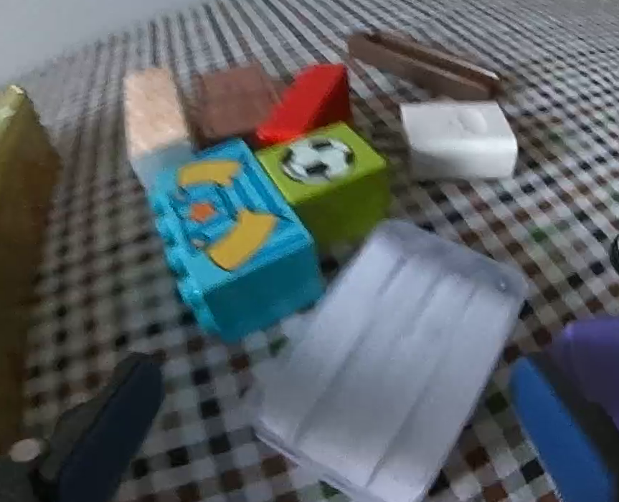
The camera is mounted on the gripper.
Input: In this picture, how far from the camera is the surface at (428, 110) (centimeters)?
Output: 18.3 centimeters, roughly.
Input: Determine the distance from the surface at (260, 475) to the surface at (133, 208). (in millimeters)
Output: Around 136 millimeters.
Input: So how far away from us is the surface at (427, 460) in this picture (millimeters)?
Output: Approximately 93 millimeters.
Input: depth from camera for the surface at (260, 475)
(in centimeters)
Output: About 11.5 centimeters.
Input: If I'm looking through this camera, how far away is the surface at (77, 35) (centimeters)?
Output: That's 35.3 centimeters.
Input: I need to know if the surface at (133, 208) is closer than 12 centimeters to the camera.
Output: No.
